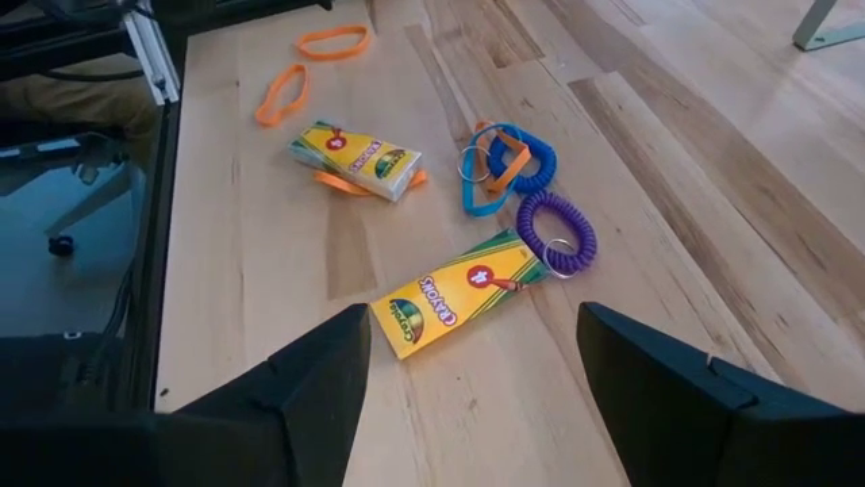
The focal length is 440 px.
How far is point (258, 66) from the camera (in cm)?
40.6
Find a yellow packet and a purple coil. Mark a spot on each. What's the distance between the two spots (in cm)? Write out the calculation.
Yellow packet: pixel (434, 305), depth ≈ 24.1 cm
Purple coil: pixel (569, 264), depth ≈ 25.6 cm
Gap across the image ≈ 8.2 cm
Depth gap = 25.6 - 24.1 = 1.5 cm
Total distance = √(gap across the image² + depth gap²) = √(8.2² + 1.5²) = 8.3 cm
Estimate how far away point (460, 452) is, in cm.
21.0
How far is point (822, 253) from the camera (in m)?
0.248
